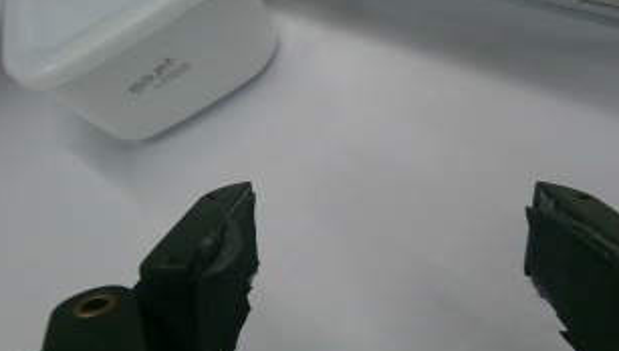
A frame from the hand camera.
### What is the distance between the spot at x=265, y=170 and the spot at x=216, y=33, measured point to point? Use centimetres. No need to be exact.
7 cm

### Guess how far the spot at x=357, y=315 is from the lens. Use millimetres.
160 mm

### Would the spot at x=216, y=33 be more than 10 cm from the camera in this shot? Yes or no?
yes

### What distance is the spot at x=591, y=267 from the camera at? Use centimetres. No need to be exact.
7 cm

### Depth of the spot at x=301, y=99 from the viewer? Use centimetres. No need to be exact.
22 cm

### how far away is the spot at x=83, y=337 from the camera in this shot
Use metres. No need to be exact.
0.06 m

